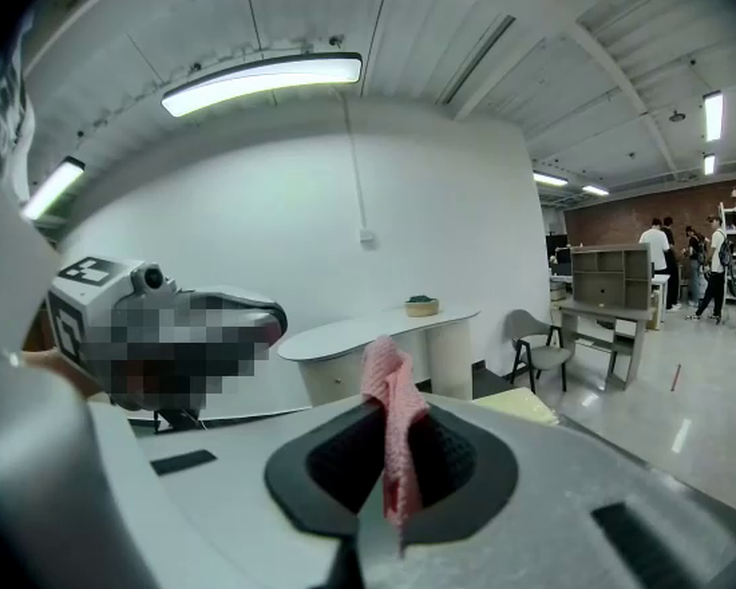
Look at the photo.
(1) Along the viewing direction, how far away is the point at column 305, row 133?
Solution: 133 centimetres
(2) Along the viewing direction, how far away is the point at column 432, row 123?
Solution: 144 centimetres
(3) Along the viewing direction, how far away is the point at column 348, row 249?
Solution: 145 centimetres
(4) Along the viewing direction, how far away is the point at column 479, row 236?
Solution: 157 centimetres
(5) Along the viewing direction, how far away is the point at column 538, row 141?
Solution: 175 centimetres
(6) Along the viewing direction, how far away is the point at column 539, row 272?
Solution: 171 centimetres
